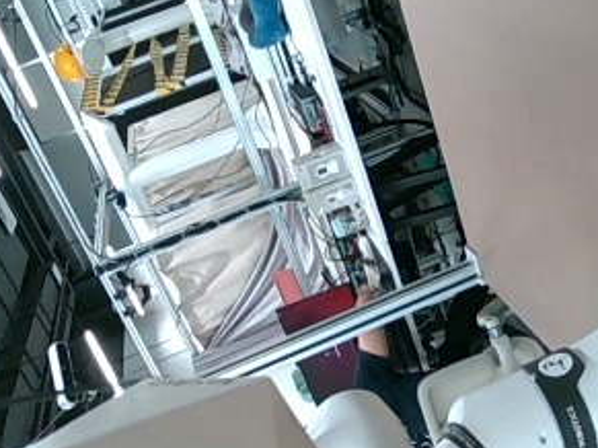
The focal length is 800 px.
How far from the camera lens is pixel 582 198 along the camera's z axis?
0.95 m

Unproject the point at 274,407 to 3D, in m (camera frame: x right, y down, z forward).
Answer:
(-0.006, 0.044, 0.190)

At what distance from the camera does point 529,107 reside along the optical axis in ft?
3.32

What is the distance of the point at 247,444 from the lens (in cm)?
17.0

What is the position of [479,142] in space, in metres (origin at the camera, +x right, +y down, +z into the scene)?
(0.295, -0.131, 1.285)

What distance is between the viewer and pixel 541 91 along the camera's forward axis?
953 mm

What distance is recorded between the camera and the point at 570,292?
111.2 centimetres

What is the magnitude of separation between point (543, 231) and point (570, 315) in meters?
0.14

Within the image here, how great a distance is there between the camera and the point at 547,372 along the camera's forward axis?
88.3 cm

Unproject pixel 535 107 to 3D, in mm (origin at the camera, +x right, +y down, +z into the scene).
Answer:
(299, -146, 996)

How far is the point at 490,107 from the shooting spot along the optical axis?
46.28 inches

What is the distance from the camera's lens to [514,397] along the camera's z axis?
0.88 metres

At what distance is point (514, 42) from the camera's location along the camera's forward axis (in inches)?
38.58
